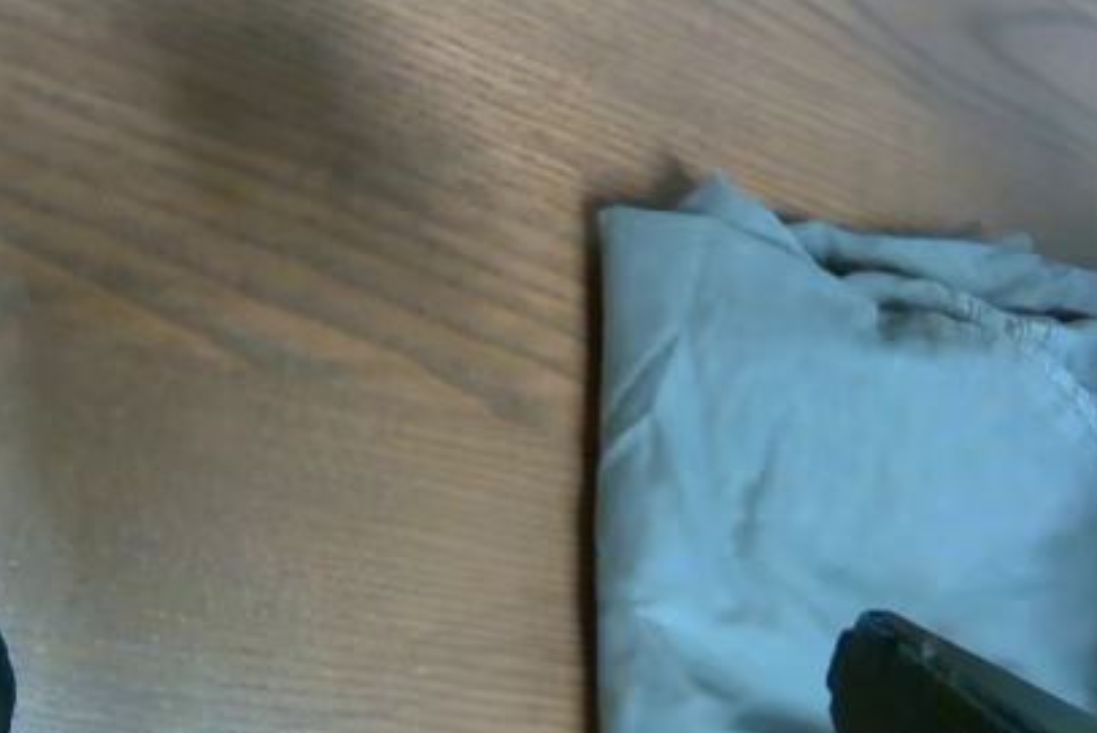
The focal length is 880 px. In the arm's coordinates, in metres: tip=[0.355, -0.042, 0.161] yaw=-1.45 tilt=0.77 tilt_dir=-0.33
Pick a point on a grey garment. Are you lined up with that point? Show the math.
Grey garment: pixel (909, 407)
Going straight down, the gripper lands at: (184, 591)
Error right in the image ≈ 0.272 m
Error up in the image ≈ 0.069 m
Image right, in the arm's axes = (cos(yaw), sin(yaw)) = (cos(-1.45), sin(-1.45)) = (0.121, -0.993)
Image up, in the arm's axes = (-sin(yaw), cos(yaw)) = (0.993, 0.121)
Move = error right × image right + error up × image up = 0.272 × (0.121, -0.993) + 0.069 × (0.993, 0.121) = (0.101, -0.262) m
Target = tip + move = (0.355, -0.042) + (0.101, -0.262) = (0.456, -0.304) m
Distance to move = √(0.101² + (-0.262)²) = 0.281 m
Lined up (within 0.02 m)? 0.281 ≥ 0.02, so no
